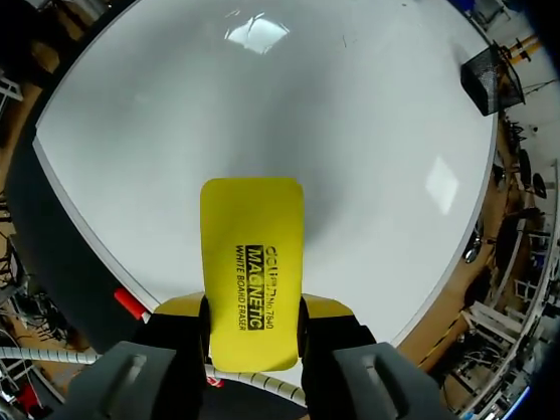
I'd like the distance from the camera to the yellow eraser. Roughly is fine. 92 millimeters
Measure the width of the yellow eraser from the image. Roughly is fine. 43 millimeters
